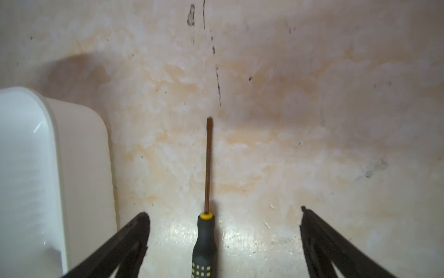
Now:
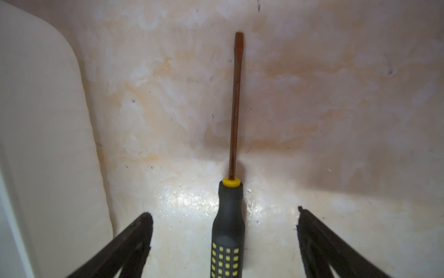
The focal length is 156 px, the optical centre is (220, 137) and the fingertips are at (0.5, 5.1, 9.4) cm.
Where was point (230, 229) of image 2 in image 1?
[204, 251]
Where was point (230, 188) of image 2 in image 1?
[205, 220]
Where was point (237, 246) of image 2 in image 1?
[209, 265]
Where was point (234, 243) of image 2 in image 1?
[207, 262]
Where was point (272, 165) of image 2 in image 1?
[234, 203]
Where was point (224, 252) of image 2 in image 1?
[199, 269]
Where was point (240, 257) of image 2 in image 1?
[213, 274]
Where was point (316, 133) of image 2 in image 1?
[261, 180]
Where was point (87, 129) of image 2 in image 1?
[108, 177]
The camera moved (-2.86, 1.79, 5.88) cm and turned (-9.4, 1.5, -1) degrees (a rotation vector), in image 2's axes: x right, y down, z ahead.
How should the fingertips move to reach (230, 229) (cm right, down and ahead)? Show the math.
Match in image 1: (204, 251)
Lens distortion: small
With the camera's turn undone = (204, 251) rotated by (9.4, -1.5, 1) degrees = (200, 216)
Parallax in x = 200 - 230 = -30 px
Pixels from centre = 200 - 220 = -20 px
Depth = (focal length · move right - pixels from centre · move ahead) / parallax = (156 · (-2.86) - (-20) · 5.88) / (-30) = (-446.16 - (-117.6)) / (-30) = -328.56 / (-30) = 11.0 cm
Right of the camera ≈ 0.6 cm
Down from the camera ≈ 6.1 cm
From the fingertips = (right, down, depth) - fingertips = (0.6, 6.1, 11.0) - (0.5, 5.1, 9.4) = (0.1, 1.0, 1.6) cm
Between the fingers? maybe
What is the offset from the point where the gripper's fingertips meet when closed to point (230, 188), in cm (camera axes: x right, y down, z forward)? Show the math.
Match in image 1: (205, 220)
Lens distortion: small
With the camera's turn undone = (205, 220) rotated by (9.4, -1.5, 1) degrees = (201, 189)
Parallax in x = 201 - 230 = -29 px
Pixels from centre = 201 - 220 = -19 px
Depth = (focal length · move right - pixels from centre · move ahead) / parallax = (156 · (-2.86) - (-19) · 5.88) / (-29) = (-446.16 - (-111.72)) / (-29) = -334.44 / (-29) = 11.5 cm
Right of the camera ≈ 0.7 cm
Down from the camera ≈ 3.5 cm
From the fingertips = (right, down, depth) - fingertips = (0.7, 3.5, 11.5) - (0.5, 5.1, 9.4) = (0.2, -1.6, 2.1) cm
Between the fingers? no
